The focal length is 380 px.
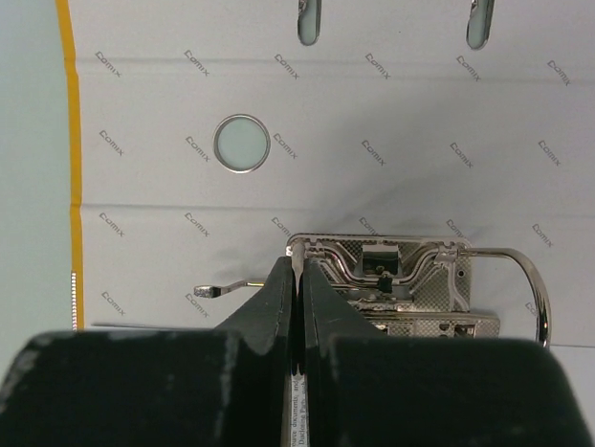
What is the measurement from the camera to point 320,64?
7.21 inches

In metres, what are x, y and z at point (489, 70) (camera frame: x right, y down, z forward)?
(0.092, -0.073, 0.181)

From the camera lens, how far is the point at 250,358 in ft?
0.140

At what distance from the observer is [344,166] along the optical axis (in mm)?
187

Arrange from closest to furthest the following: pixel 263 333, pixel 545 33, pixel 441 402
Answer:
pixel 441 402
pixel 263 333
pixel 545 33

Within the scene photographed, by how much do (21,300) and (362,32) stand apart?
0.220 m

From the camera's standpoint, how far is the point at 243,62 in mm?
184

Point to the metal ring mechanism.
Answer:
(384, 269)

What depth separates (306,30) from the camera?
0.182 m

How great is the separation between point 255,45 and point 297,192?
74 millimetres

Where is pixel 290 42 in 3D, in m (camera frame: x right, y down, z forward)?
(-0.004, -0.087, 0.183)

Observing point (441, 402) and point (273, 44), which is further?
point (273, 44)

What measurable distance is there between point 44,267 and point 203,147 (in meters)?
0.105

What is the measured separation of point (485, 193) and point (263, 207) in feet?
0.361

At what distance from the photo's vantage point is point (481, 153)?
0.185 m

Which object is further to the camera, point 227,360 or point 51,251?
point 51,251

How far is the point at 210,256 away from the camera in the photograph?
193 mm

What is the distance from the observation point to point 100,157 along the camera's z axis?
19.1 cm
